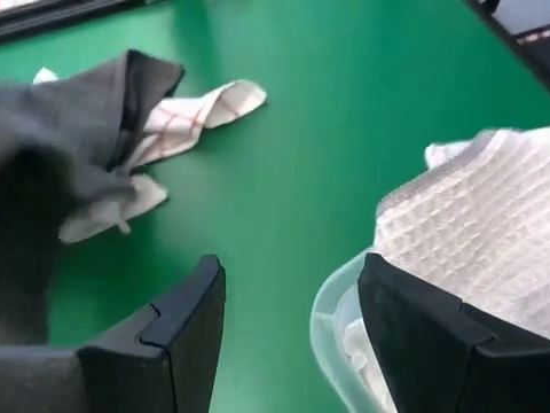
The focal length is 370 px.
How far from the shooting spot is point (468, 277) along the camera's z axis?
17.4 cm

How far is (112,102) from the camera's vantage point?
0.394m

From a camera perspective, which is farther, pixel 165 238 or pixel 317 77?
pixel 317 77

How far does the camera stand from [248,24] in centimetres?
52.3

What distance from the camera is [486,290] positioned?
0.168 m

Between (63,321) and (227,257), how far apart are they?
163 mm

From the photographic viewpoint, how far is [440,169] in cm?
16.5

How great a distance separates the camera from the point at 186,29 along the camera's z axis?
0.535m

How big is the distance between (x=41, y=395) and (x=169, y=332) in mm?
27

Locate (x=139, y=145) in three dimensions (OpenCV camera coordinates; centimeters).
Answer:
(-15.4, -7.0, 41.3)

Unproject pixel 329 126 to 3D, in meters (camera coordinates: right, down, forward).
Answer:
(0.059, -0.088, 0.415)

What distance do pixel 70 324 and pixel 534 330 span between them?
13.67 inches

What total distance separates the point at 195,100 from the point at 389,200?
0.321 metres

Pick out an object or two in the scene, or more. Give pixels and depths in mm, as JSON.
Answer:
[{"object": "white waffle towel", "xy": [507, 230], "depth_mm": 183}]

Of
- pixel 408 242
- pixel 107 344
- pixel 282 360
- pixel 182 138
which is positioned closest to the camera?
pixel 107 344

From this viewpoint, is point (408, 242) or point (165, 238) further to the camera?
point (165, 238)

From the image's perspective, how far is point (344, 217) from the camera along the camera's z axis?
357 millimetres

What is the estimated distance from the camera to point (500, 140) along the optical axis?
174 mm
